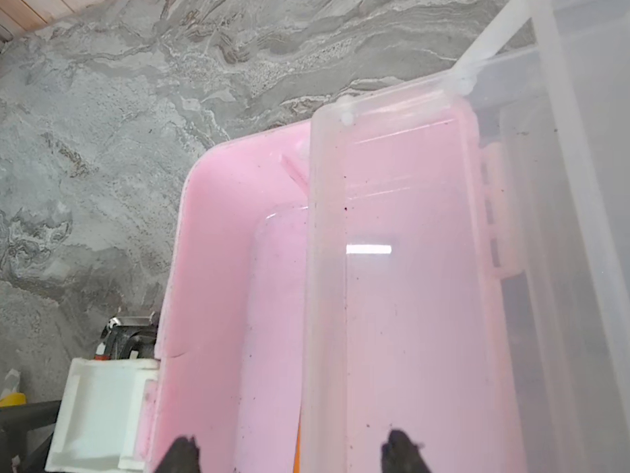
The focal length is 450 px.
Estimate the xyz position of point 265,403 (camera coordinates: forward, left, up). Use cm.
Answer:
(25.9, 2.9, -8.6)

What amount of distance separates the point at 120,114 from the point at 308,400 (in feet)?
1.228

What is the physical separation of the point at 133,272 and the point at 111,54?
0.898ft

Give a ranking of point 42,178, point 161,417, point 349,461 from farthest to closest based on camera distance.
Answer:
point 42,178, point 161,417, point 349,461

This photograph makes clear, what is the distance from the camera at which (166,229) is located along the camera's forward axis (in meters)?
0.345

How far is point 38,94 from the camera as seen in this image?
52.3 cm

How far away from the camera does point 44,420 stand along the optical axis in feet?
0.850

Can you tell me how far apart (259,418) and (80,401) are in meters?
0.094

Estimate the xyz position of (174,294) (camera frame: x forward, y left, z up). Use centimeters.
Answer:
(22.8, 7.3, -2.7)

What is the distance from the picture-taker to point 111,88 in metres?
0.456

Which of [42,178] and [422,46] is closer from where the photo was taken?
[422,46]

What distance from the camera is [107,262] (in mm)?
361

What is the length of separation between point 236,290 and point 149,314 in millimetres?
86

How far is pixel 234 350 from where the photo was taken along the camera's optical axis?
0.268 metres

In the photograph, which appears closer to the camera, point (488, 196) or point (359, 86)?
point (488, 196)

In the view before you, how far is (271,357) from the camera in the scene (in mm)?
267

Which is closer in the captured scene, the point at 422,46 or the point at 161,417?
the point at 161,417

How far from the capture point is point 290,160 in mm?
250

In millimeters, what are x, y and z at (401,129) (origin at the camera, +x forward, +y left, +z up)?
(195, -36, 44)

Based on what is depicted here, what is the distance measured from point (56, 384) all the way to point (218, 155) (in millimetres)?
222

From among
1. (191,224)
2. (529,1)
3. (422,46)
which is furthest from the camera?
(422,46)

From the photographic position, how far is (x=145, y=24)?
47.3 centimetres

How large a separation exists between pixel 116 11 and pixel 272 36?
0.867 ft
